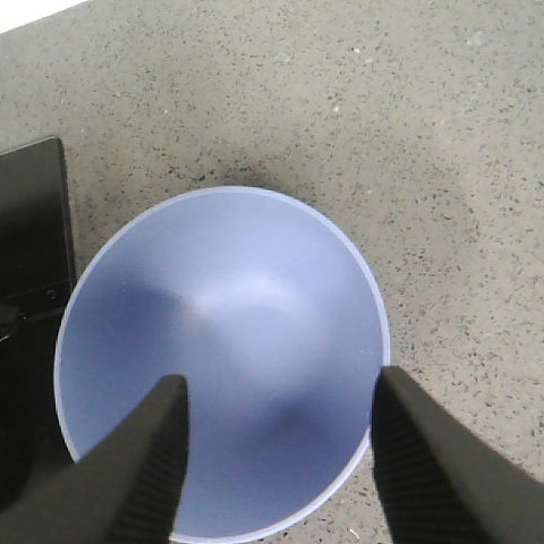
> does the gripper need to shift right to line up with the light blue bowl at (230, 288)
No.
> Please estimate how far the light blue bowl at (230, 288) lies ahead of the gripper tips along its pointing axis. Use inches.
7.4
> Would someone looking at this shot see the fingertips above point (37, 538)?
Yes.
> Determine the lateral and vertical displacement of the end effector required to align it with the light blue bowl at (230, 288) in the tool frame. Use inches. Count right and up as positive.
-1.1, -2.1
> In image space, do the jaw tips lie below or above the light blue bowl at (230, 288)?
Below.
